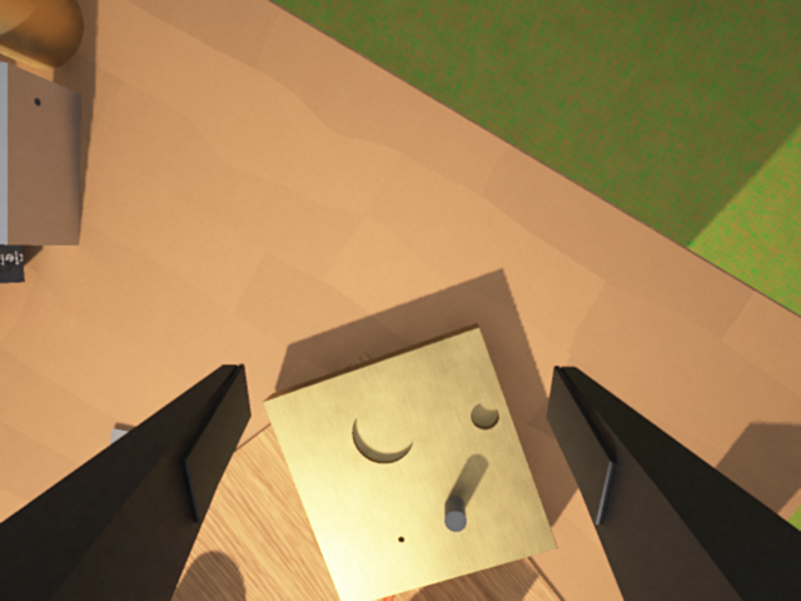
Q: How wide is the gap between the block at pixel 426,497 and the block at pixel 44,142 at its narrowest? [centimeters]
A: 18.6 centimetres
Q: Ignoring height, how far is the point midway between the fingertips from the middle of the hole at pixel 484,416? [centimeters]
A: 8.5 centimetres
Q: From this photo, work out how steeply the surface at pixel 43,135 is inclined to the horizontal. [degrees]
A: 90 deg
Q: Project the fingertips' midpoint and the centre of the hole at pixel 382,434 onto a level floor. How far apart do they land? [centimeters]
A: 9.4 centimetres
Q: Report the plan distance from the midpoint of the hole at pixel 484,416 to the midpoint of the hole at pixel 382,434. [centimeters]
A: 7.2 centimetres
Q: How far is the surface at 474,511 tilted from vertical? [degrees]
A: 90 deg
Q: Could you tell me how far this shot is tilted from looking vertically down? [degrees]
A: 8 deg
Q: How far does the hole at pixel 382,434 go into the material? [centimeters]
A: 0.4 centimetres
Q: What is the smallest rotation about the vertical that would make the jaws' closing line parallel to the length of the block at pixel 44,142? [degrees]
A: 85 deg
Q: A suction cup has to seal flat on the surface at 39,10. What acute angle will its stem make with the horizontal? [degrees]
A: 1 deg
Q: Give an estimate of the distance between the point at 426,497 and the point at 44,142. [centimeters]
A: 35.8 centimetres
